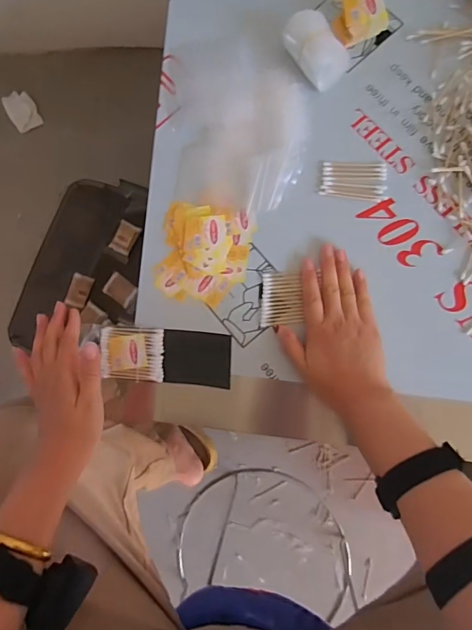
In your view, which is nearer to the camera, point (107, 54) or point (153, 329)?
point (153, 329)

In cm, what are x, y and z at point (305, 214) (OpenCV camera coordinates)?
(8.3, -12.1, 51.3)

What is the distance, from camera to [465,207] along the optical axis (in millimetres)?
489

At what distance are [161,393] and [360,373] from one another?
57.8cm

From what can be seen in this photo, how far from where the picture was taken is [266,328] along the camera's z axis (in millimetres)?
507

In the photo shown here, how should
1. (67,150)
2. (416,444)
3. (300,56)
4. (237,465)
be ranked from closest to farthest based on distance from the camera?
1. (416,444)
2. (300,56)
3. (237,465)
4. (67,150)

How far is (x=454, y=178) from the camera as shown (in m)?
0.49

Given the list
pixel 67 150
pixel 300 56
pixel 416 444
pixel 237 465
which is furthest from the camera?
pixel 67 150

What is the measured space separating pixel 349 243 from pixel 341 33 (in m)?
0.26

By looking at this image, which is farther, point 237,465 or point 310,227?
point 237,465

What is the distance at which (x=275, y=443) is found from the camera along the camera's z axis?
96.0cm

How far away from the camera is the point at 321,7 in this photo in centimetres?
52.4

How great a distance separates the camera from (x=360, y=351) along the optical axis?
1.500ft

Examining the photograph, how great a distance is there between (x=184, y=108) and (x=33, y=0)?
965 millimetres

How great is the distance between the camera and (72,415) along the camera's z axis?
40.3cm

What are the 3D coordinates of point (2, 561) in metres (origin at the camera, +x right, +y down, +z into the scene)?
(-0.185, 0.193, 0.349)

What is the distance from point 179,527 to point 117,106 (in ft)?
3.44

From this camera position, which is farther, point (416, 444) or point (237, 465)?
point (237, 465)

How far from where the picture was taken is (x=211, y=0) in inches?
21.29

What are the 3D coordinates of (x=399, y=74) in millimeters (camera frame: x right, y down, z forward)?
(196, -289, 509)

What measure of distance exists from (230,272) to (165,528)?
2.290ft

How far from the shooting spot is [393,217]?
0.50m

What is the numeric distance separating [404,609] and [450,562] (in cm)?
18.7
